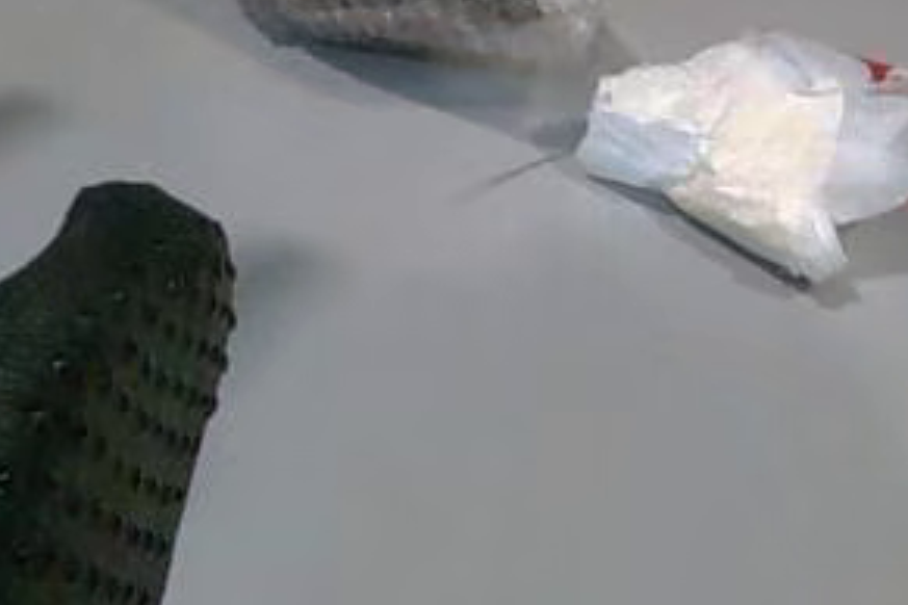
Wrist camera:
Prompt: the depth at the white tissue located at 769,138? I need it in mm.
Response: 270 mm or so.

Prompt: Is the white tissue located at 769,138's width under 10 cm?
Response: Yes

